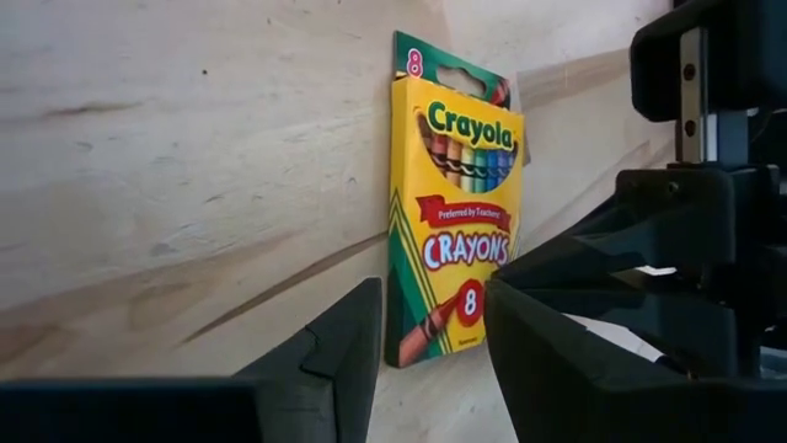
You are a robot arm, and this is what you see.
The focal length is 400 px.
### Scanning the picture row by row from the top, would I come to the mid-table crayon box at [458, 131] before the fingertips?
Yes

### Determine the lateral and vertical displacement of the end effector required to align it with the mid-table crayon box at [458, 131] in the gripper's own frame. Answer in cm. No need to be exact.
Right by 1 centimetre / up by 4 centimetres

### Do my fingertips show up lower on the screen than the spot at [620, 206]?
Yes

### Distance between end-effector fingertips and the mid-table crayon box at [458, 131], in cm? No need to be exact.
Approx. 7 centimetres

